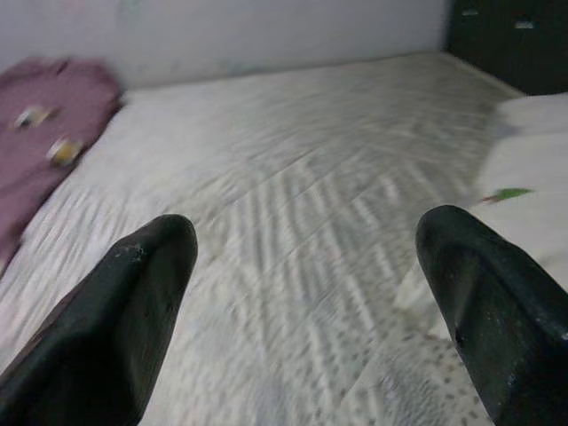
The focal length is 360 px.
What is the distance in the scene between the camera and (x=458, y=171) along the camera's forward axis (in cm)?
73.2

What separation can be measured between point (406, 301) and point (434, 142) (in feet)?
1.690

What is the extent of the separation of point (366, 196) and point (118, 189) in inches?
21.01

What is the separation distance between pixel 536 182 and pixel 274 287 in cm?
37.1

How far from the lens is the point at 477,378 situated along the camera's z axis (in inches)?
2.98

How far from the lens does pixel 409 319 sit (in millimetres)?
469

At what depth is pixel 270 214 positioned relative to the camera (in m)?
0.676

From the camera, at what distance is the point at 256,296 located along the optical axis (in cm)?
52.6

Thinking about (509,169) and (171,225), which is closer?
(171,225)

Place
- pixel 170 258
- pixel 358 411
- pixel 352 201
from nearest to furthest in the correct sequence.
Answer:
pixel 170 258 < pixel 358 411 < pixel 352 201

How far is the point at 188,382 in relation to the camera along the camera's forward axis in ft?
1.421

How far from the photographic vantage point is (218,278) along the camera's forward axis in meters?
0.563

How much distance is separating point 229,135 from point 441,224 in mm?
913

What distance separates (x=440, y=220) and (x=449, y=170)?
71.4cm

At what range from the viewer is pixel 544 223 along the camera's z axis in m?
0.409

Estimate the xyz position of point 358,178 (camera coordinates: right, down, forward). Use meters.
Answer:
(0.146, -0.069, 0.741)

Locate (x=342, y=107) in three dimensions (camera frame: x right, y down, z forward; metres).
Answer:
(0.156, -0.298, 1.029)

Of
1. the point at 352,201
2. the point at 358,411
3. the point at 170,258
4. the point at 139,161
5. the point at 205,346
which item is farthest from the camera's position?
the point at 139,161

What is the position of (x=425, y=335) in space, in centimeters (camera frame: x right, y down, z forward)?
(17.1, 15.2, 44.8)

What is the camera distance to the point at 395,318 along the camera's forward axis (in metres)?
0.473

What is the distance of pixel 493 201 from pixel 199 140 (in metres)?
0.715

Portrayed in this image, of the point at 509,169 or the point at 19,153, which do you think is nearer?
the point at 509,169

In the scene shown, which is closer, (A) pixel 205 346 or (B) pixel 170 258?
(B) pixel 170 258
